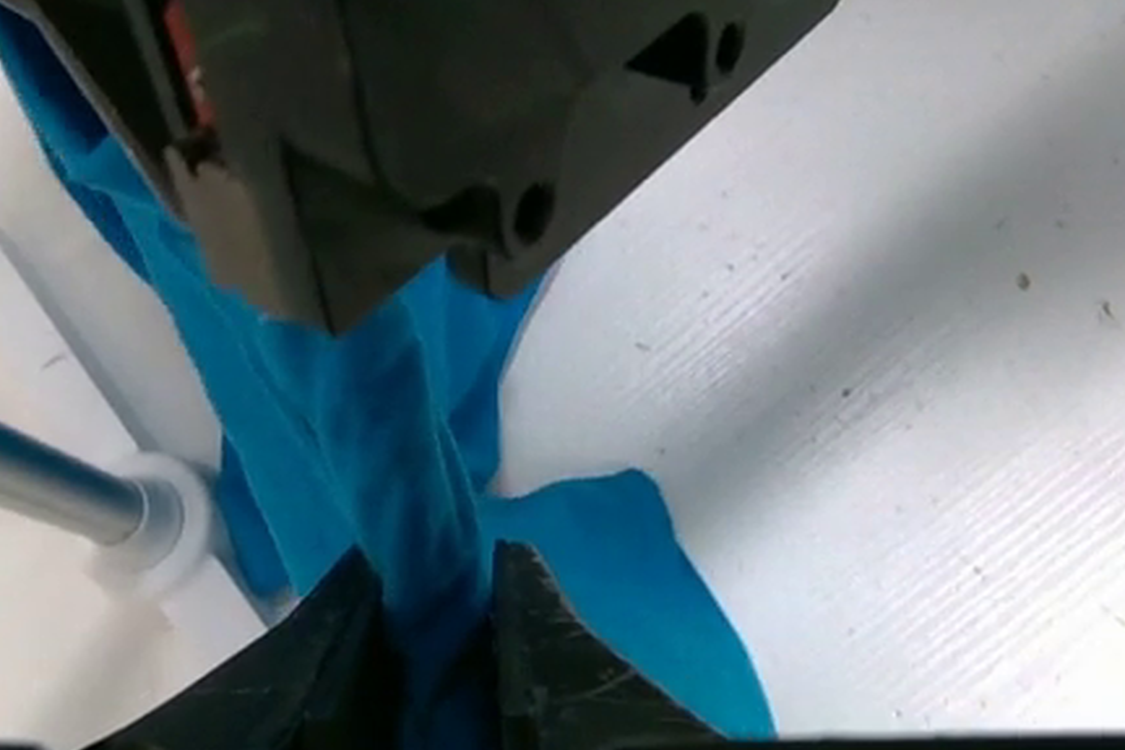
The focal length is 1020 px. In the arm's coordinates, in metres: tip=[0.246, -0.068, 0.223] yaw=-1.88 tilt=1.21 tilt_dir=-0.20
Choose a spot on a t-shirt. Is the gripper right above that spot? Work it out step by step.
T-shirt: at (399, 430)
Spot straight below the gripper: (444, 555)
Offset right in the image: about 0.006 m (measured parallel to the ground, though from here the point appears left of the landing spot)
Offset up in the image: about 0.006 m
Image right, in the arm's axes = (cos(yaw), sin(yaw)) = (cos(-1.88), sin(-1.88)) = (-0.304, -0.953)
Image up, in the arm's axes = (-sin(yaw), cos(yaw)) = (0.953, -0.304)
Move = offset right * image right + offset up * image up = 0.006 * (-0.304, -0.953) + 0.006 * (0.953, -0.304) = (0.004, -0.008) m
Target = tip + move = (0.246, -0.068) + (0.004, -0.008) = (0.250, -0.076) m
Length of the move = sqrt(0.004^2 + (-0.008)^2) = 0.009 m
Lined up (within 0.02 m)? 0.009 < 0.02, so yes
